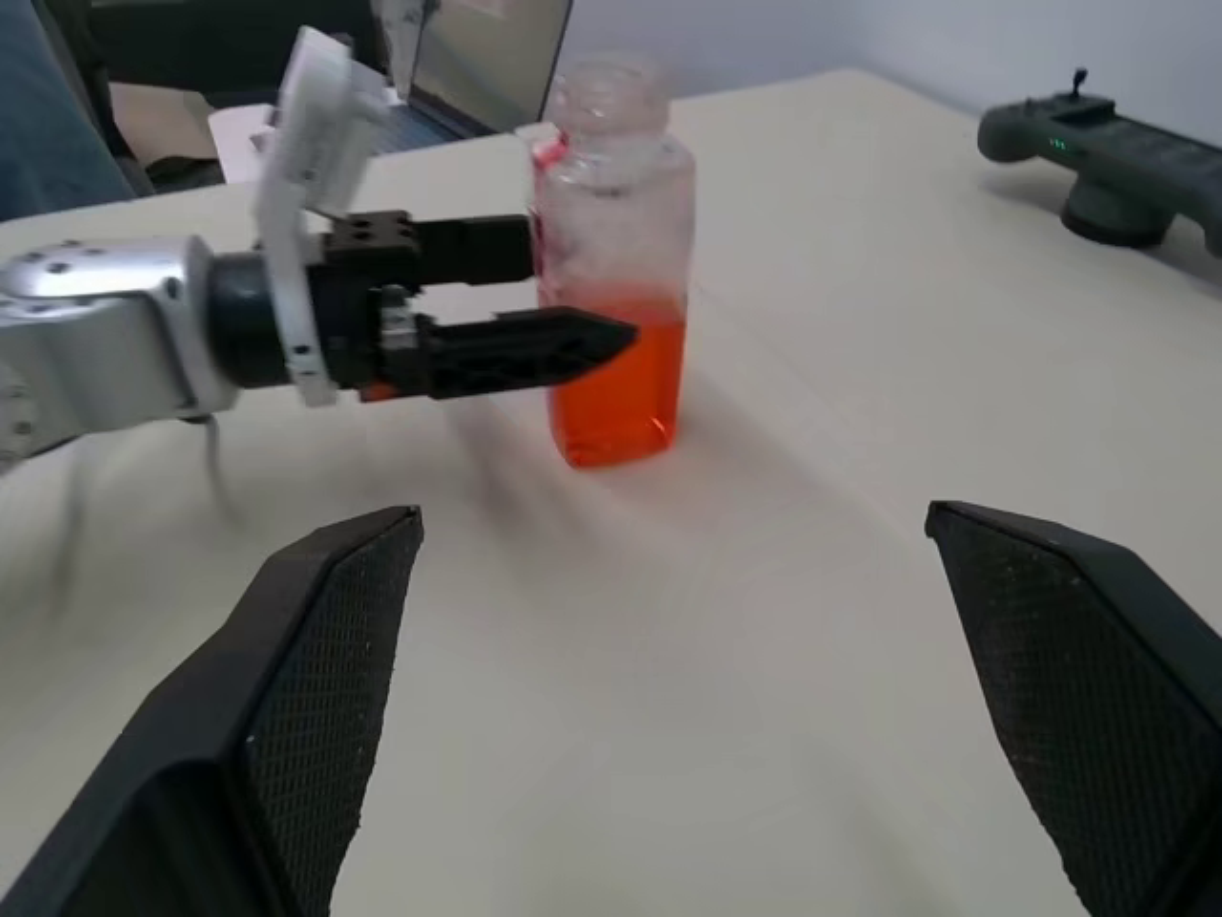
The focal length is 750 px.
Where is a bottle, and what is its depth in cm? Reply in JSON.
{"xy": [617, 180], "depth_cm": 24.8}
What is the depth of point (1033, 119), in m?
0.523
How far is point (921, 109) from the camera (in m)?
0.706
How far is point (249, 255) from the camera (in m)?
0.266
